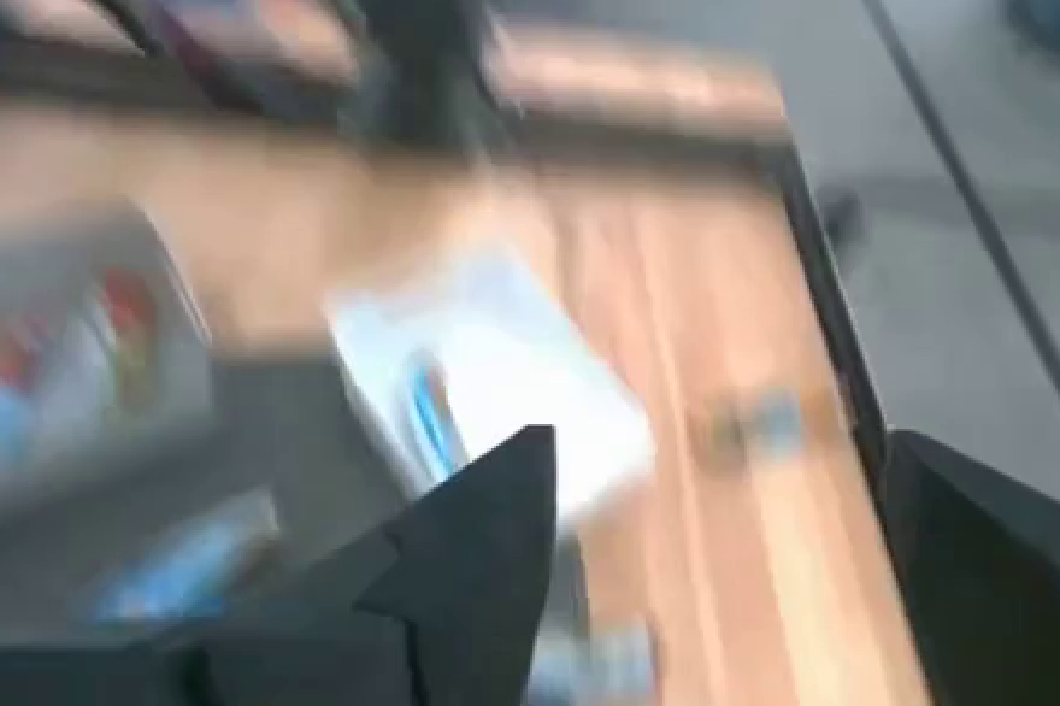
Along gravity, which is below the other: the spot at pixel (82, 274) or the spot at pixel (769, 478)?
The spot at pixel (769, 478)
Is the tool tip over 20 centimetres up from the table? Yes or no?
Yes
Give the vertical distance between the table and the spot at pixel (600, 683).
2.3 centimetres
